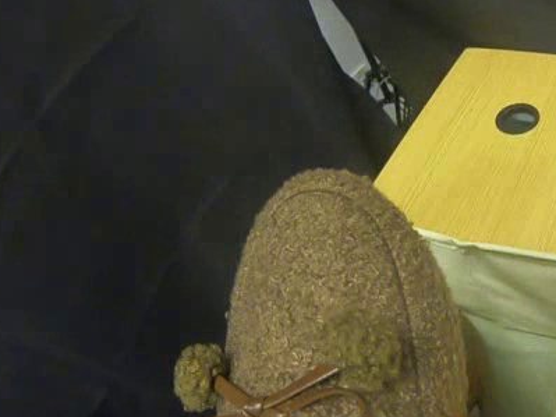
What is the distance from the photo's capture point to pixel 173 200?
0.88 m

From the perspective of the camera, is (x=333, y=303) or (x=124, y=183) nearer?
(x=333, y=303)

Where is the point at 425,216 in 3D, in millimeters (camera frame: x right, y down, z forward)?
(172, 10, 515)

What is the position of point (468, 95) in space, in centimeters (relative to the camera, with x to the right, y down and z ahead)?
(26.4, -19.4, 60.4)

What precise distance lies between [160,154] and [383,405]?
31.04 inches

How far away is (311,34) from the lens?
906mm

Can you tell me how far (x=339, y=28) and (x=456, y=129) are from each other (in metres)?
0.53

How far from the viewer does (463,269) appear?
0.978 ft

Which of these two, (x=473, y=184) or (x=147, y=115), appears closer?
(x=473, y=184)

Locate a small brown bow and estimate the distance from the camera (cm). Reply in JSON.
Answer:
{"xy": [262, 414], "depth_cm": 11.5}

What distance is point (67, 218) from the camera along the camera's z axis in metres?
0.76

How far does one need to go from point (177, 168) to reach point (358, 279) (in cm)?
77.1

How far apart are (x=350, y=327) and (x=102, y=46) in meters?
0.76

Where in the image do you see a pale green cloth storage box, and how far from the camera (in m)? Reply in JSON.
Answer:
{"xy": [538, 328], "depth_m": 0.325}

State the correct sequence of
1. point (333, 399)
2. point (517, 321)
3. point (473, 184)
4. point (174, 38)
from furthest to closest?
point (174, 38) → point (473, 184) → point (517, 321) → point (333, 399)

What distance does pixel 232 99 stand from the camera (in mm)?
873

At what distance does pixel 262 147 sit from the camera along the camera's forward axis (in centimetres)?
94.3

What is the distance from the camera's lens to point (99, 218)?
80.0cm

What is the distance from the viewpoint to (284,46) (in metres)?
0.88
